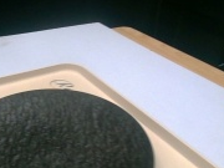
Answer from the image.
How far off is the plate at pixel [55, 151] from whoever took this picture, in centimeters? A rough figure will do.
29
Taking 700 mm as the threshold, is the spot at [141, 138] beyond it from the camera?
no
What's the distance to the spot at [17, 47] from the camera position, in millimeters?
534
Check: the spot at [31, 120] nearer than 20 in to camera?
yes
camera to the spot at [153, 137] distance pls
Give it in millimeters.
340
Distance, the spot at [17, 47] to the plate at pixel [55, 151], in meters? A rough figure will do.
0.31
